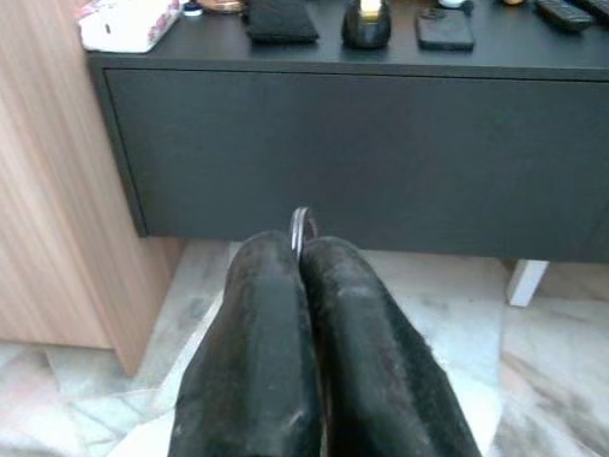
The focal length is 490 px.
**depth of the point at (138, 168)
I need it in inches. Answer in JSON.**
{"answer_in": 31.2}

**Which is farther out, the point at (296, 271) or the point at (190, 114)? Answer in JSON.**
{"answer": "point at (190, 114)"}

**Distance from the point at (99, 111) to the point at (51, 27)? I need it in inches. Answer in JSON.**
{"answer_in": 5.9}

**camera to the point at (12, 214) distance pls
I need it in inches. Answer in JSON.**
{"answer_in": 25.7}

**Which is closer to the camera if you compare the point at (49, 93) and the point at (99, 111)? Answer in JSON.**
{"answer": "point at (49, 93)"}

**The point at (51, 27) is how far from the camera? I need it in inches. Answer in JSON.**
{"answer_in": 23.4}

